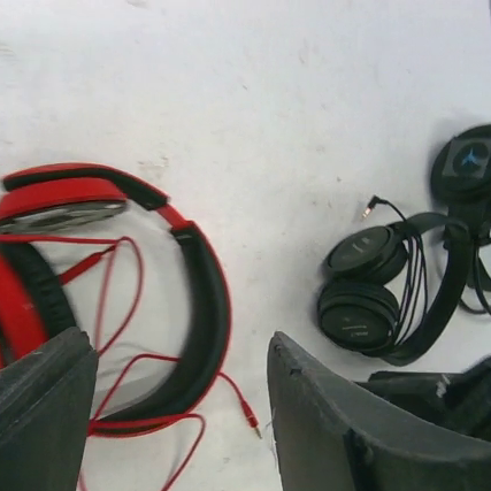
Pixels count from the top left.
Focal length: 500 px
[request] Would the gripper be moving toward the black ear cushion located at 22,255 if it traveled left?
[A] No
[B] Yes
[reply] B
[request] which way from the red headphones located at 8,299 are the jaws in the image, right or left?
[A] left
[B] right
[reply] B
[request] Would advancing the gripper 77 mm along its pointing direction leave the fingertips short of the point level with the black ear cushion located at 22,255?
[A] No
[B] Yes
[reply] B
